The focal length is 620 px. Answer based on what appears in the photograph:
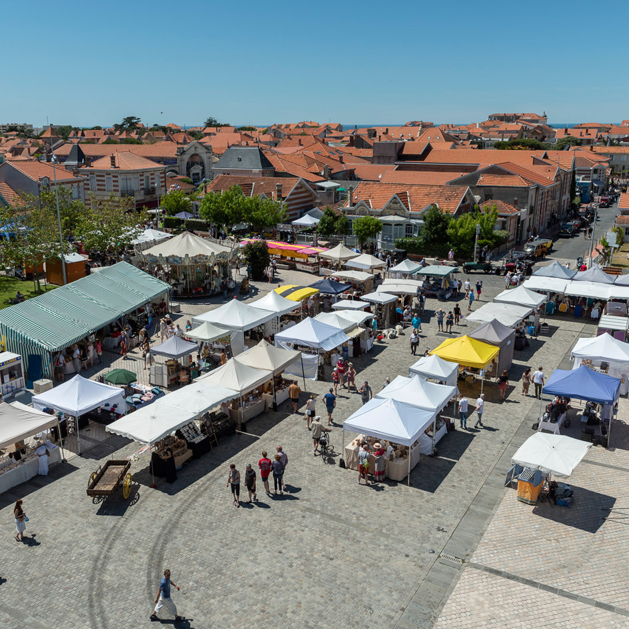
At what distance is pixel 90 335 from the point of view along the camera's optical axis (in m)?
24.8

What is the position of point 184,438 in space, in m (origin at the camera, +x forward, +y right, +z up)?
(17.30, -3.61, -3.46)

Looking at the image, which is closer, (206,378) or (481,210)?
(206,378)

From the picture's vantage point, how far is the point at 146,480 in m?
16.2

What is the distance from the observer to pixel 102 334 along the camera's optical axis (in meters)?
27.3

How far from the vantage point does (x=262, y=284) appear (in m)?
37.5

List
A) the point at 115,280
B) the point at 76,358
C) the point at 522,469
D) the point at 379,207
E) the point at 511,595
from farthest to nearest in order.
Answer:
1. the point at 379,207
2. the point at 115,280
3. the point at 76,358
4. the point at 522,469
5. the point at 511,595

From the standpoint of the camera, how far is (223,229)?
4897cm

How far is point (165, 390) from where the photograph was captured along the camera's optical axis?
22020 millimetres

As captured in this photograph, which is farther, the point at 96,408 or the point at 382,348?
the point at 382,348

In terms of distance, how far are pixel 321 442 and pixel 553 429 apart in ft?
22.2

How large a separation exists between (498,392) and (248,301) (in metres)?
15.4

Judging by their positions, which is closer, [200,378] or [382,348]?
[200,378]

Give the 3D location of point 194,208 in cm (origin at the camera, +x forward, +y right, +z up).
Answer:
(6104, -1185, 1048)

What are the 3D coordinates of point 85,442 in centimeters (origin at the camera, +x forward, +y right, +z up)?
(1820, -671, -376)

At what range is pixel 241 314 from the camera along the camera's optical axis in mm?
25076

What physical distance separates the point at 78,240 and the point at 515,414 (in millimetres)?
34759

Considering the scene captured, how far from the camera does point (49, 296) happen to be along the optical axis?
24887 mm

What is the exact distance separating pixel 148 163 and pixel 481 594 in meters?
60.7

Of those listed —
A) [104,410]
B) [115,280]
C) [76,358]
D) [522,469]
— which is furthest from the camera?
[115,280]

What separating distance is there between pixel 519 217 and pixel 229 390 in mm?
39788

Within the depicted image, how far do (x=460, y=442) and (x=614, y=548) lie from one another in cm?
557

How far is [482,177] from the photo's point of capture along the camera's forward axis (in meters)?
54.3
